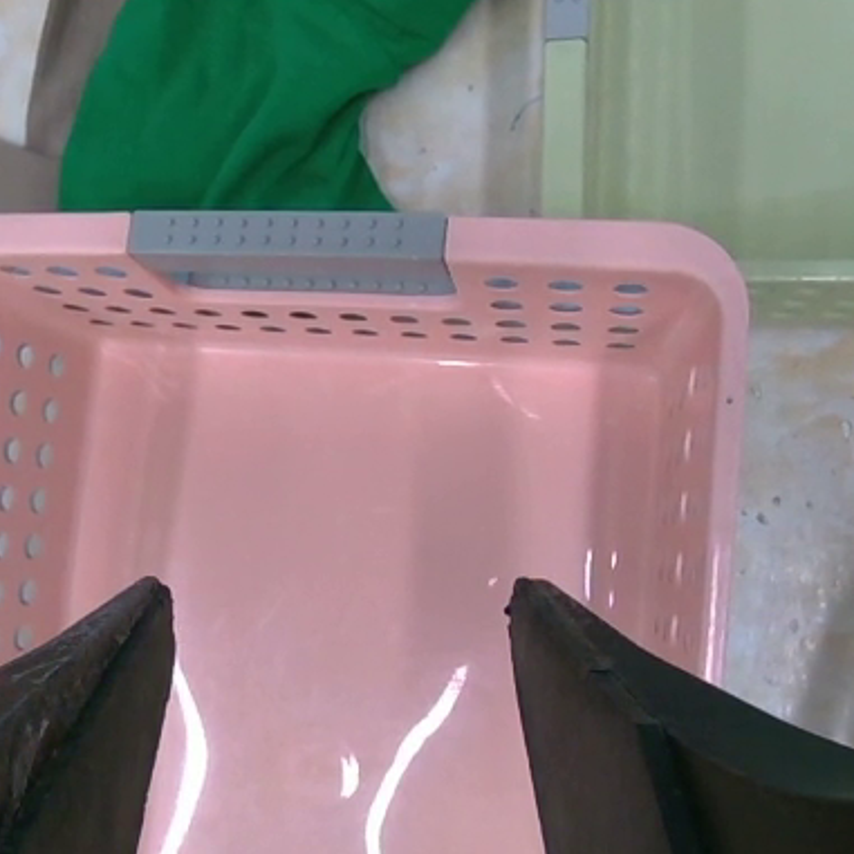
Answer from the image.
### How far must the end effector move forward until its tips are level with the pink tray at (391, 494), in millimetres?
97 mm in the pointing direction.

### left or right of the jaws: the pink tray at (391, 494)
Going by the photo, right.

